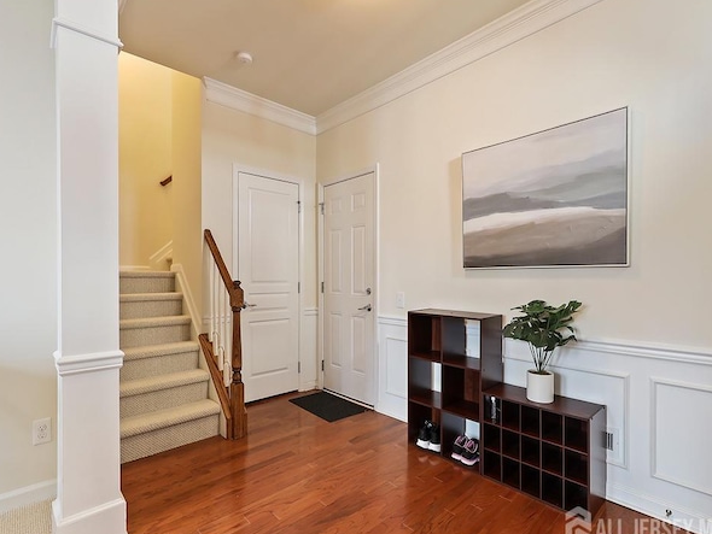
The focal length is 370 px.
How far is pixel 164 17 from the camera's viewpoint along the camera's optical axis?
245cm

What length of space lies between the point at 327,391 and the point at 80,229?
9.03 feet

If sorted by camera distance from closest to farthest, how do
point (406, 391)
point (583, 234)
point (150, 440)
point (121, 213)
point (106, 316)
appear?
1. point (106, 316)
2. point (583, 234)
3. point (150, 440)
4. point (406, 391)
5. point (121, 213)

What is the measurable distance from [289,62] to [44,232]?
2.02m

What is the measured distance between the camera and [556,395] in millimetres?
2140

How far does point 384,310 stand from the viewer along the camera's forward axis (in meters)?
3.25

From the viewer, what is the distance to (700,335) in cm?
170

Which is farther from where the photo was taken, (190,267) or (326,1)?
(190,267)

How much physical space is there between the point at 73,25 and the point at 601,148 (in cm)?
258

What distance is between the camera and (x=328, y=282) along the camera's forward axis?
3860 millimetres

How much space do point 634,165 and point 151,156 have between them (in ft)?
15.2

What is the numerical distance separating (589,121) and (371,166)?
1.77m

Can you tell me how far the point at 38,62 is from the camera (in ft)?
7.03

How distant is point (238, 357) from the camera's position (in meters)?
2.79

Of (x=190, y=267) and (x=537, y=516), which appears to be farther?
(x=190, y=267)

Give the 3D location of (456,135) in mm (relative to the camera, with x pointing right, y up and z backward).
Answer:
(737, 957, -2719)

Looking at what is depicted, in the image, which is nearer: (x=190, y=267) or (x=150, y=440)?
(x=150, y=440)

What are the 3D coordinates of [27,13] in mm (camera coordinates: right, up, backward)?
(-1804, 1390, -2121)

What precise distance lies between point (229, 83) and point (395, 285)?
2.27 meters

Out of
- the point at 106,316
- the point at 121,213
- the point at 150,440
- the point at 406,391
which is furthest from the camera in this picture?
the point at 121,213

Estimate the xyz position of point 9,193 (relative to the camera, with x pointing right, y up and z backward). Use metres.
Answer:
(-1.85, 0.39, -2.04)

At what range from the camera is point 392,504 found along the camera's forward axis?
1.95 m

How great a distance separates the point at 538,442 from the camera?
6.68 ft
